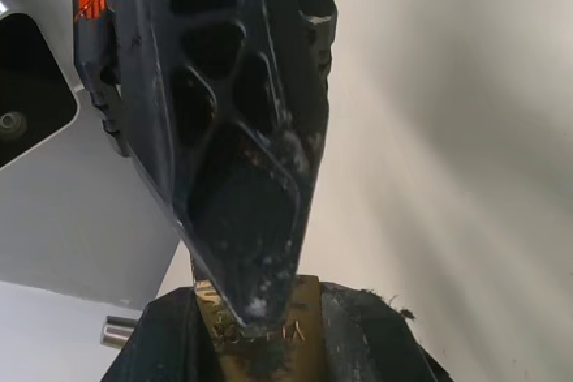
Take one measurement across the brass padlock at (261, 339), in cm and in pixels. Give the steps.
Actual size ≈ 1.9 cm
Opposite edges: (211, 342), (323, 336)
Size in pixels = √((323 − 211)² + (342 − 336)²) = 112 px
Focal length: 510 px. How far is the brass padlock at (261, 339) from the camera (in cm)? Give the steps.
Depth = focal length × actual size ÷ size in pixels = 510 × 1.9 ÷ 112 = 8.7 cm
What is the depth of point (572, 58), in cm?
16.8
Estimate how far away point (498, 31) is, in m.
0.203
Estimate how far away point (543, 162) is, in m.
0.169
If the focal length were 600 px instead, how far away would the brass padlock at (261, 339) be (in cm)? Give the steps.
Depth = focal length × actual size ÷ size in pixels = 600 × 1.9 ÷ 112 = 10.2 cm
